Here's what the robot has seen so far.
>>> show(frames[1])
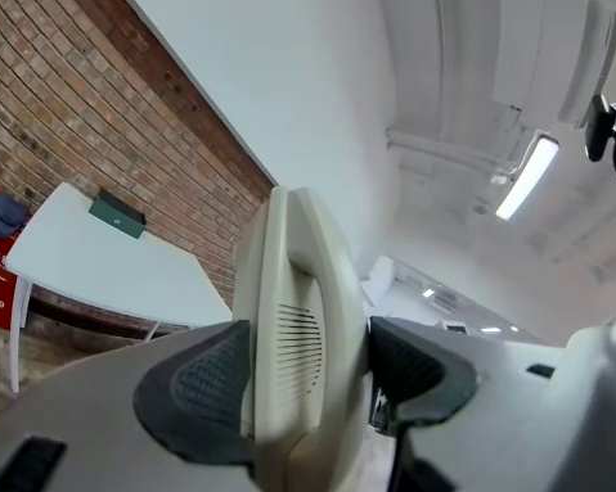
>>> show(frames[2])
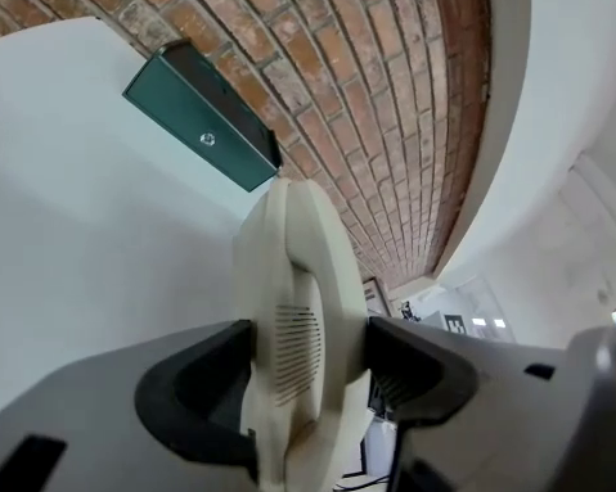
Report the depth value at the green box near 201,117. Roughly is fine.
~0.2 m

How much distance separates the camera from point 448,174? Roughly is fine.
~0.7 m

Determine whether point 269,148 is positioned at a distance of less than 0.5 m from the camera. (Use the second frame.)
Yes

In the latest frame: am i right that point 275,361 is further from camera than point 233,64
No

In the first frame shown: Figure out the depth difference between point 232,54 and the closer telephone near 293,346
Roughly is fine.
~0.5 m

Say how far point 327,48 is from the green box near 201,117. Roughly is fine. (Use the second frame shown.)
~0.3 m

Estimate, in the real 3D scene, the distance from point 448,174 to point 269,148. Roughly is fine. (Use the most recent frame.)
~0.8 m

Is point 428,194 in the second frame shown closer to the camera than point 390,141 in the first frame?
Yes

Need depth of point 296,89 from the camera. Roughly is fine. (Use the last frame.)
~0.3 m

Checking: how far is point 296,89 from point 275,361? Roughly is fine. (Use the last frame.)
~0.4 m

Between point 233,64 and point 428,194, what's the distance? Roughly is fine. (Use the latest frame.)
~0.9 m

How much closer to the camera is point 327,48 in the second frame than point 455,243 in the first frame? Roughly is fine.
2.7 m

